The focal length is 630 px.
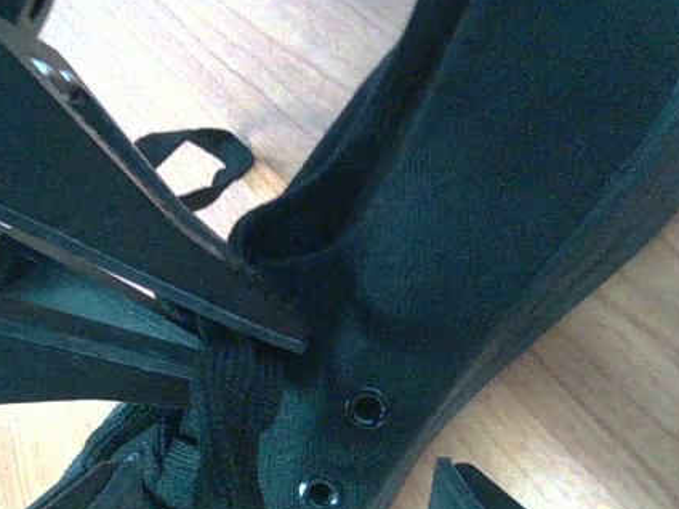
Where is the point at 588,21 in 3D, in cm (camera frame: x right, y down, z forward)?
(4.1, -3.9, 11.0)

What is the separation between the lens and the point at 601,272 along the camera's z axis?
135 millimetres

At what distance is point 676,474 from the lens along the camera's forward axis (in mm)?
125

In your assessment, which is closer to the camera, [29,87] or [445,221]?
[29,87]

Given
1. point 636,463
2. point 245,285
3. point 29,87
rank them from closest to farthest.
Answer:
point 29,87, point 245,285, point 636,463

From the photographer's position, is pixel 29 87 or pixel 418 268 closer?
pixel 29 87

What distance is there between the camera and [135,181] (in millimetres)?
90

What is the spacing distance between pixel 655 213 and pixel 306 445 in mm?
83

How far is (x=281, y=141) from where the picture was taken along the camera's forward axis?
0.698 feet

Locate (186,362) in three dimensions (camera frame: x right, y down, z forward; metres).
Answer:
(-0.026, 0.019, 0.106)

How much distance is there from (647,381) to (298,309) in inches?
2.88

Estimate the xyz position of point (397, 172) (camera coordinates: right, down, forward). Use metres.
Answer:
(0.010, -0.015, 0.117)

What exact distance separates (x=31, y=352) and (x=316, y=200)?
63 mm

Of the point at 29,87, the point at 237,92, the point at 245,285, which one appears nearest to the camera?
the point at 29,87

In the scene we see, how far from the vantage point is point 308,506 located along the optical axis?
0.121m

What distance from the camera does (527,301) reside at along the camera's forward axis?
0.122 meters

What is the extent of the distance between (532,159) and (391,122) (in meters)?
0.028

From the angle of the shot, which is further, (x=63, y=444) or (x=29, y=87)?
(x=63, y=444)

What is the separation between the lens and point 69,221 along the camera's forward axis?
85mm

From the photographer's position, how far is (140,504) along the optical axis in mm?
92

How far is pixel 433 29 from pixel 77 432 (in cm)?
19.9

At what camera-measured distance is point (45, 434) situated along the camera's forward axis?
246 millimetres
